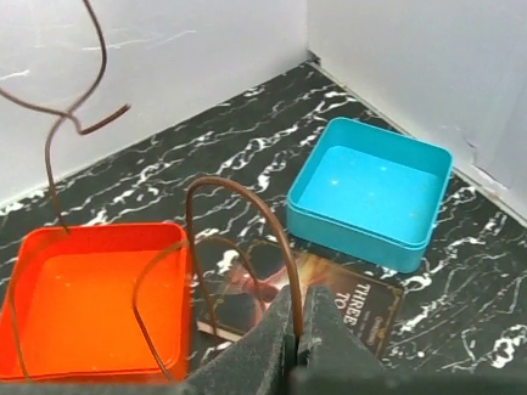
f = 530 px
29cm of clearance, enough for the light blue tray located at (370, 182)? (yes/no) yes
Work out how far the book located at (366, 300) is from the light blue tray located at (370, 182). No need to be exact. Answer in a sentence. The direct distance between the book located at (366, 300) and the light blue tray located at (370, 182) works out to 20cm.
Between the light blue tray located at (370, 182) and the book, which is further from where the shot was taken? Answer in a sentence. Comparing the book with the light blue tray located at (370, 182), the object at greater depth is the light blue tray.
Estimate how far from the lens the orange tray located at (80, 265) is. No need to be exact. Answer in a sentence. The photo places the orange tray located at (80, 265) at a depth of 65cm.
